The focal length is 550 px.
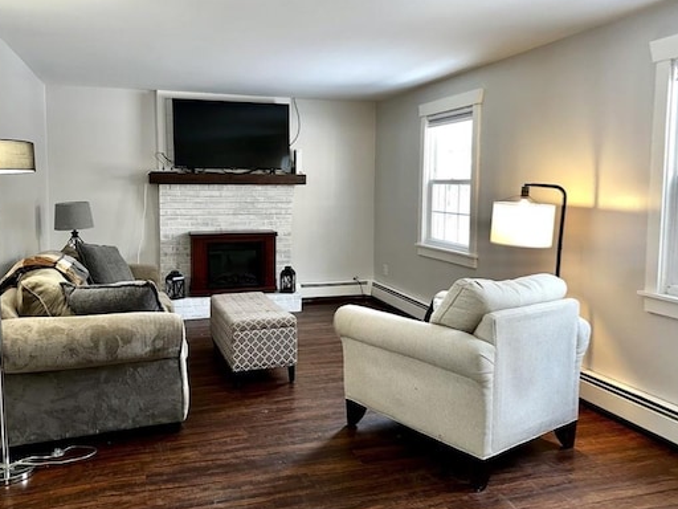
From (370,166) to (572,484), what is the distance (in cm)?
461

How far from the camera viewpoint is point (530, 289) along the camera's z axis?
2750 mm

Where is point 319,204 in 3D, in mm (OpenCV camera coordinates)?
(-232, -596, 6546)

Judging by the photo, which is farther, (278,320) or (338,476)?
(278,320)

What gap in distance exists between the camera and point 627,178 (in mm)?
3283

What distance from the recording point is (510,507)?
2.50m

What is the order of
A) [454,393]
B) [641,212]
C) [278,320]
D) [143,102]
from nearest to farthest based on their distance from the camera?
[454,393] < [641,212] < [278,320] < [143,102]

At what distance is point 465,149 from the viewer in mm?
5049

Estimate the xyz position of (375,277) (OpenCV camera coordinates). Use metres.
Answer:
(0.45, 0.28, 6.82)

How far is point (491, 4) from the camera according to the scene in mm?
3031

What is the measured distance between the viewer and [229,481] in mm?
2655

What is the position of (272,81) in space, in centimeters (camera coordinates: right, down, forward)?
(-65, -167, 522)

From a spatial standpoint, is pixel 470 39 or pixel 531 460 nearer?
pixel 531 460

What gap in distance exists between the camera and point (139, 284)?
10.3 ft

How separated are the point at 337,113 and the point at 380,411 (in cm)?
426

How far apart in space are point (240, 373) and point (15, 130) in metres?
2.48

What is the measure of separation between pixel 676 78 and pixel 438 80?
2460 mm

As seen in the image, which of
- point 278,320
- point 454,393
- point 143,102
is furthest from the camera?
point 143,102

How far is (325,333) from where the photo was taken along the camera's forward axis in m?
5.31

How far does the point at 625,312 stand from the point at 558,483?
1.19 meters

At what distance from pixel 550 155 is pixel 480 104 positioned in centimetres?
97

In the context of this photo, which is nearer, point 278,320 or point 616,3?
point 616,3

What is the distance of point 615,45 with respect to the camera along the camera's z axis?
10.9 feet
